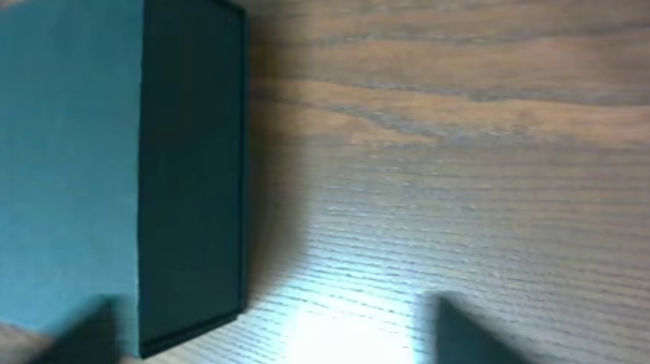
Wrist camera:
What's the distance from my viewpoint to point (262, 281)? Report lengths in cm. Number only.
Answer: 27.3
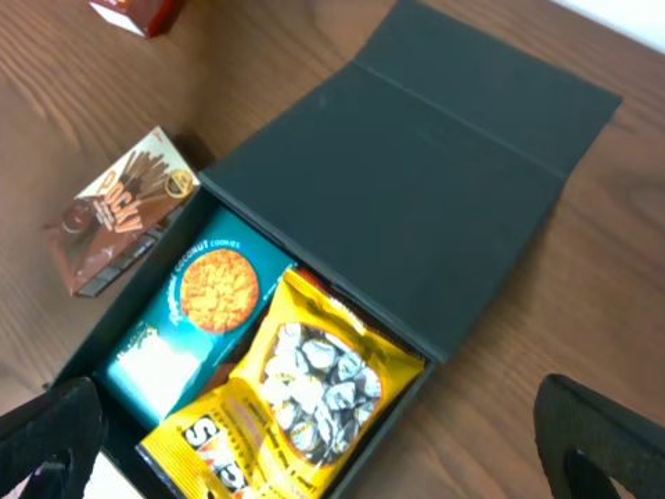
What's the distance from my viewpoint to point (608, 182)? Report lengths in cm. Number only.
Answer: 33.9
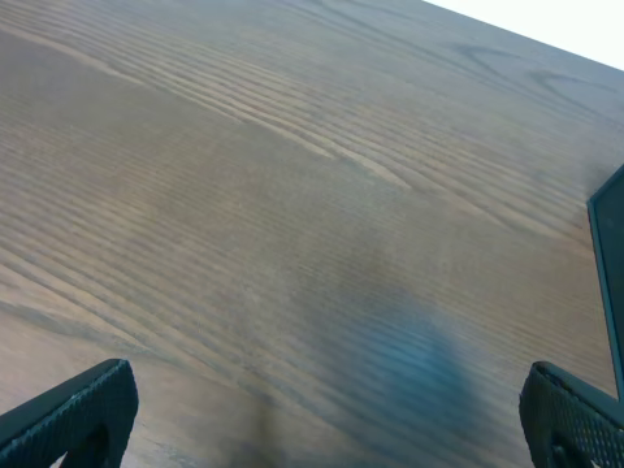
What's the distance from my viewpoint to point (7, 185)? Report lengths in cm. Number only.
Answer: 25.7
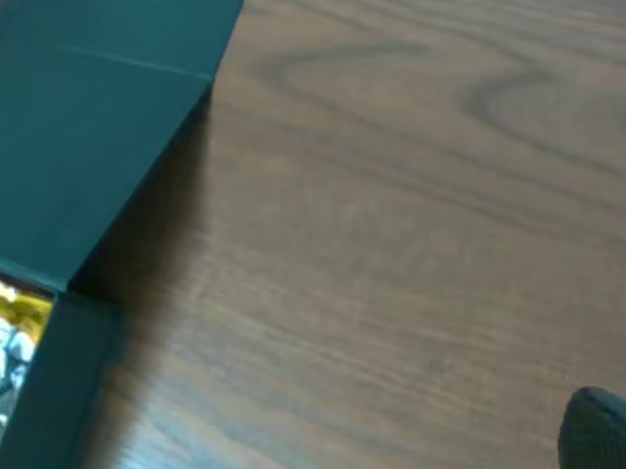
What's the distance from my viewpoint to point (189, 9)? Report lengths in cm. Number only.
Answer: 46.4
